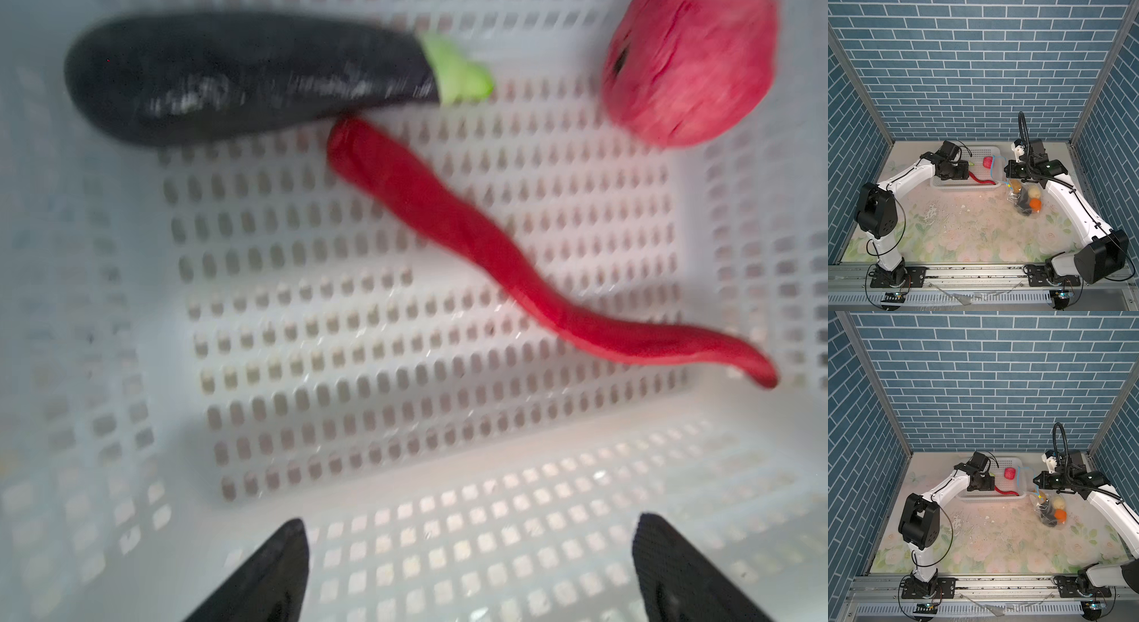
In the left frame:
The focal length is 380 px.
up/down in my cam frame to face the red chilli at (471, 235)
Up
How far is the basket at (531, 471) from the end effector fingertips? Use millimeters. No need to be exact.
Approximately 119 millimetres
How far must you still advance to be level with the red chilli at (471, 235)? Use millimeters. No need to be exact.
Approximately 117 millimetres
